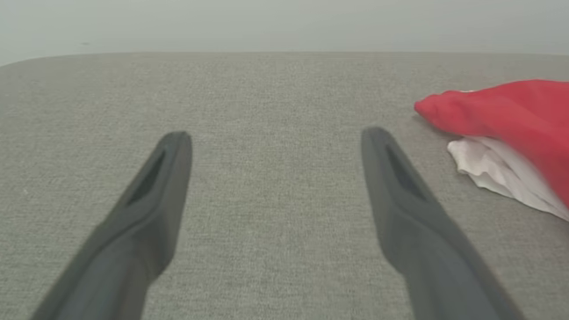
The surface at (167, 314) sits 22 centimeters from the camera.
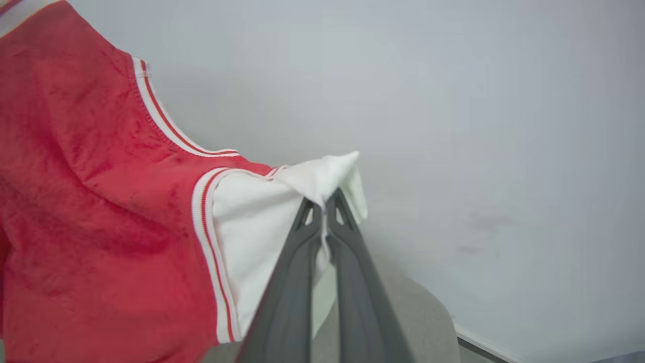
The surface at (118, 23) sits 52 centimeters from the camera.
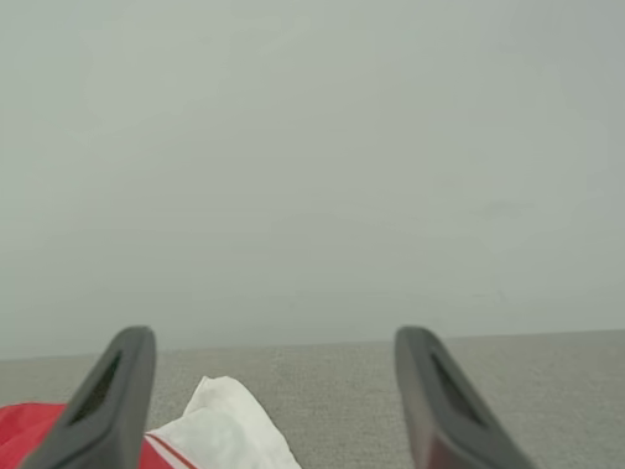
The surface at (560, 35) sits 62 centimeters from the camera.
